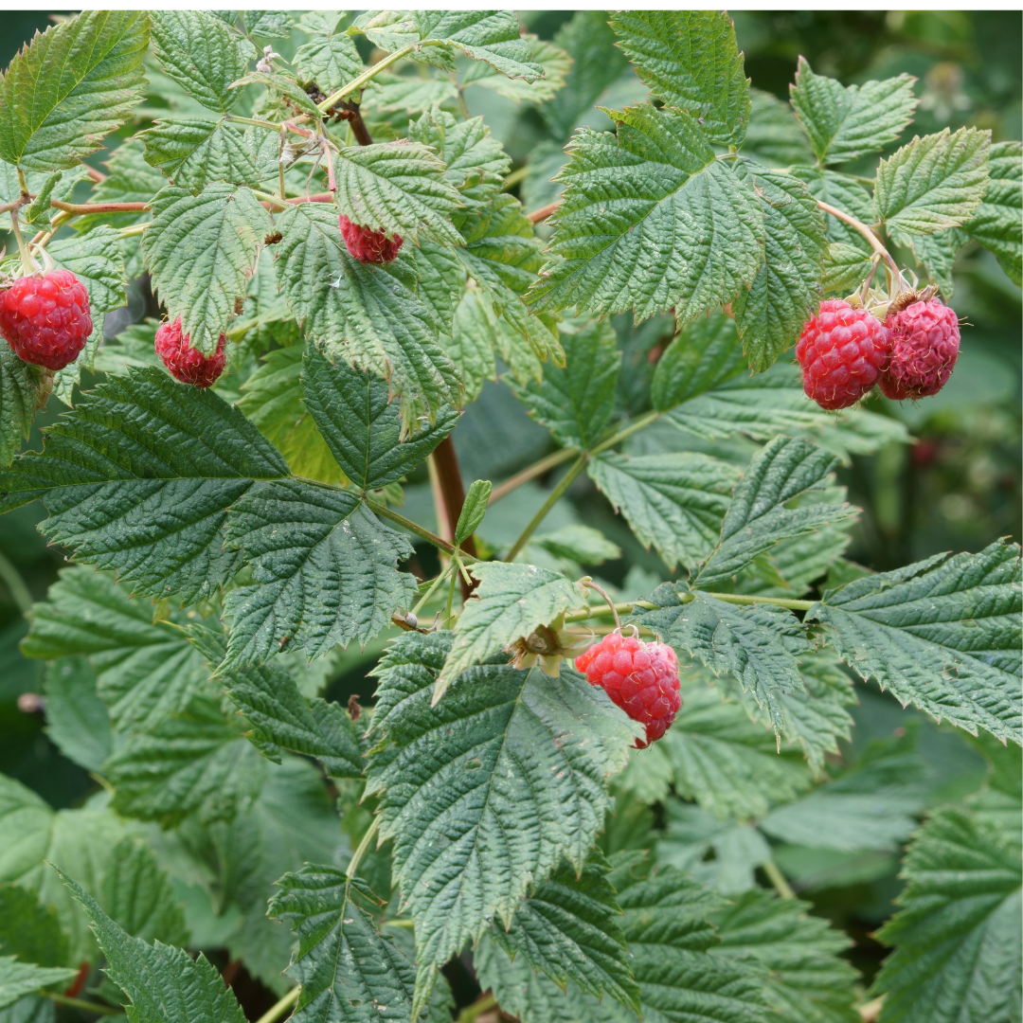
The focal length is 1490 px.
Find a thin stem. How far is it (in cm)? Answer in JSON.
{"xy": [549, 503], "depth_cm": 34.1}
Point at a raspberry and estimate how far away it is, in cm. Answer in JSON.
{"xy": [637, 680], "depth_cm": 25.6}
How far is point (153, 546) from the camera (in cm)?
26.2
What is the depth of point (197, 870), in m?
0.394
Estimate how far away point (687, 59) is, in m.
0.279
